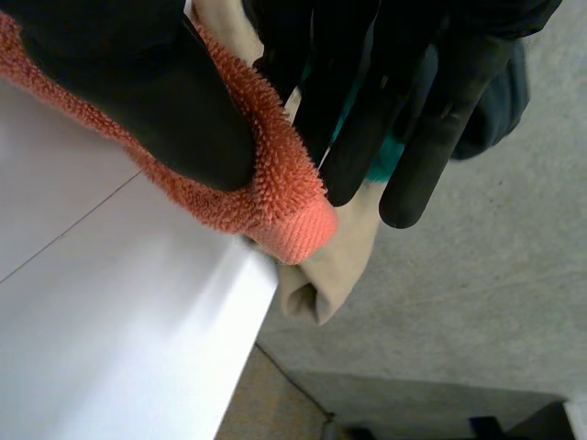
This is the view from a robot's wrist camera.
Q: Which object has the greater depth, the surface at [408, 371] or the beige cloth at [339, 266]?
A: surface at [408, 371]
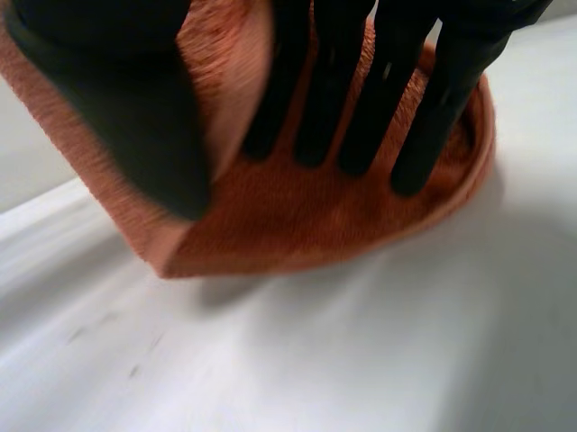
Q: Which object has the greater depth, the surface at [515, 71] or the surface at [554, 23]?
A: surface at [554, 23]
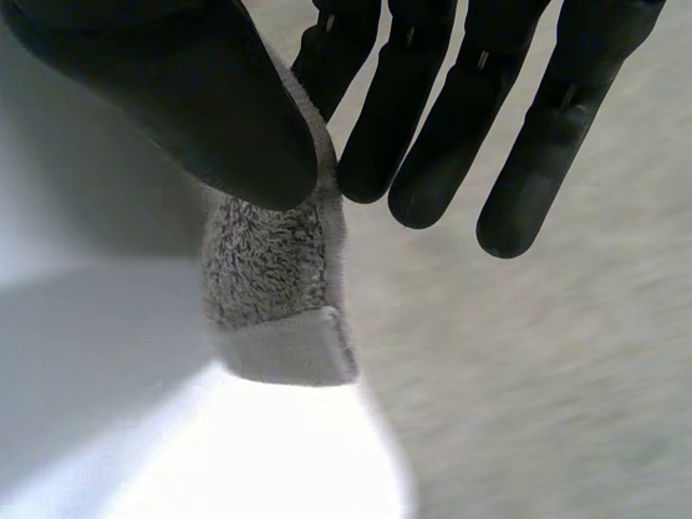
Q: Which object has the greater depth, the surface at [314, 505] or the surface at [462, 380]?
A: surface at [462, 380]
